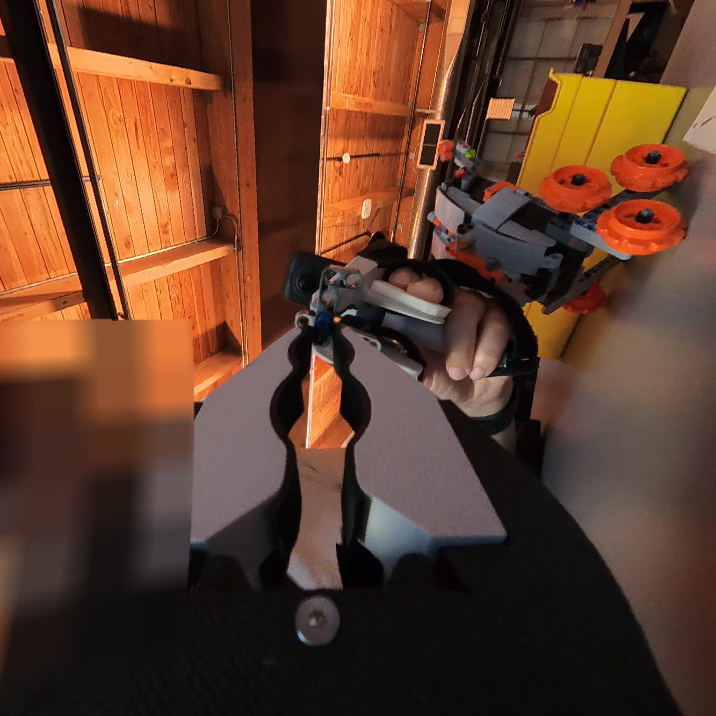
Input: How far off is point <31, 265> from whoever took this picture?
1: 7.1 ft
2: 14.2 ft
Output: 1
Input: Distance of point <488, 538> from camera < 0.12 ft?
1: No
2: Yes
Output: 1
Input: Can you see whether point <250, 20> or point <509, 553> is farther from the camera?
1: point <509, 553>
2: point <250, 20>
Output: 2
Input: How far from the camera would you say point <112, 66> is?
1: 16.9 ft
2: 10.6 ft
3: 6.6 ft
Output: 3
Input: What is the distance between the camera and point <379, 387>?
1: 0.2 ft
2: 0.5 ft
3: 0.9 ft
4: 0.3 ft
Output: 4
